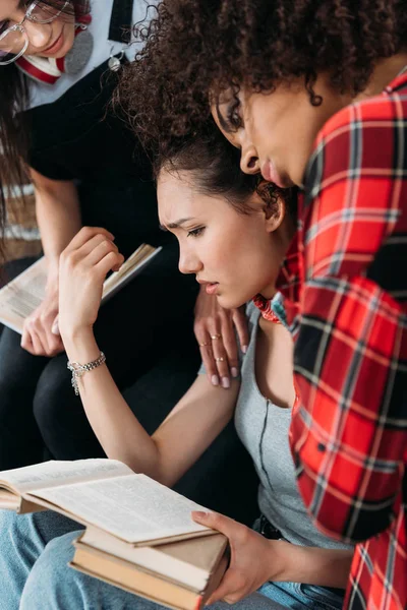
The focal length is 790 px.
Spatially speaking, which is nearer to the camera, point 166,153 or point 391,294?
point 391,294

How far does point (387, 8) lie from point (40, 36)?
766 millimetres

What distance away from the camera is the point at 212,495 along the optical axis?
152cm

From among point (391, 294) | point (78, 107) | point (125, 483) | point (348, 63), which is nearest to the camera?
point (391, 294)

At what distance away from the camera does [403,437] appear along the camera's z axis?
27.4 inches

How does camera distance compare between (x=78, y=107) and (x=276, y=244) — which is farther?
(x=78, y=107)

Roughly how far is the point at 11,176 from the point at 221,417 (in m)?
0.73

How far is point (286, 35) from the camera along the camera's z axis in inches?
31.6

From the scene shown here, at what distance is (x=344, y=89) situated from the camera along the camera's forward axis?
83cm

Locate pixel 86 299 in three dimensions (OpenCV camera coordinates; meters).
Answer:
(-0.20, -0.01, 1.36)

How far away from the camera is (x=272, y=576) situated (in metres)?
1.00

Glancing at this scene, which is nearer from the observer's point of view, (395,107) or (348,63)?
(395,107)

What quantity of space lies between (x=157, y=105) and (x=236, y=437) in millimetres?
681

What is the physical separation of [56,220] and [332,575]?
38.3 inches

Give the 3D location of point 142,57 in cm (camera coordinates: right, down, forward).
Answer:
(-9, -37, 118)

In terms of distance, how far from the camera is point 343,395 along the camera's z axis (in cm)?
68

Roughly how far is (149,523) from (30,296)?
83 centimetres

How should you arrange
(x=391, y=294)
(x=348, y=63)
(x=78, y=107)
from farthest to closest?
(x=78, y=107) > (x=348, y=63) > (x=391, y=294)

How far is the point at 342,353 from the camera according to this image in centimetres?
67

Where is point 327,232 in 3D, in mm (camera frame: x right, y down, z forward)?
(106, -62, 675)

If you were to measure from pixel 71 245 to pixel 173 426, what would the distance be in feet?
1.26

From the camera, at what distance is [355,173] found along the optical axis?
65 centimetres

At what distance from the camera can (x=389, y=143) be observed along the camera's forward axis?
653 millimetres
